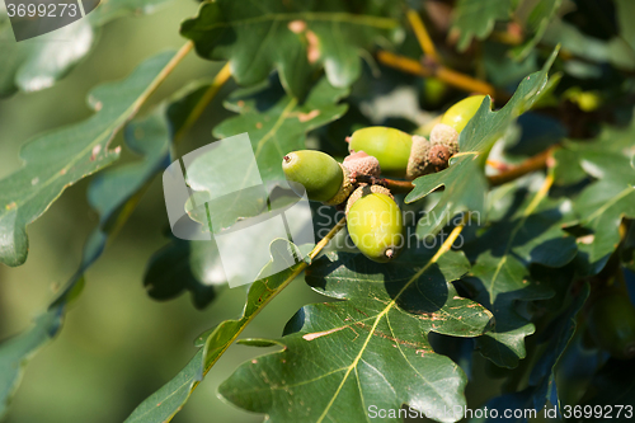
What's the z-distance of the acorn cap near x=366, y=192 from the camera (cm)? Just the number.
21.0
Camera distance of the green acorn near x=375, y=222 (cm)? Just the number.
19.9
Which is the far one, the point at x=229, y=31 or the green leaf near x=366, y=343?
point at x=229, y=31
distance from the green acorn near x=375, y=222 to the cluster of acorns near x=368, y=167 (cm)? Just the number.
2.1
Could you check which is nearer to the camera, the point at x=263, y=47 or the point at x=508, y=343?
point at x=508, y=343
